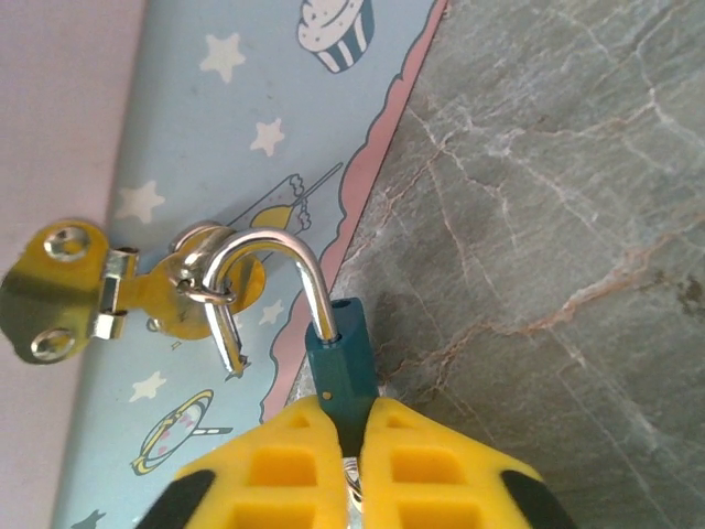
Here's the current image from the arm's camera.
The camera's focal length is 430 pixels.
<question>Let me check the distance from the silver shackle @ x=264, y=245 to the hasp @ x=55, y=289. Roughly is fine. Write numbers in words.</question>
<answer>Three centimetres.</answer>
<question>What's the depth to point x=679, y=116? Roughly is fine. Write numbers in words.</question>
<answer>Seven centimetres.</answer>
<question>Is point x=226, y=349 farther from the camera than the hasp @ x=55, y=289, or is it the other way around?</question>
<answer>Point x=226, y=349.</answer>
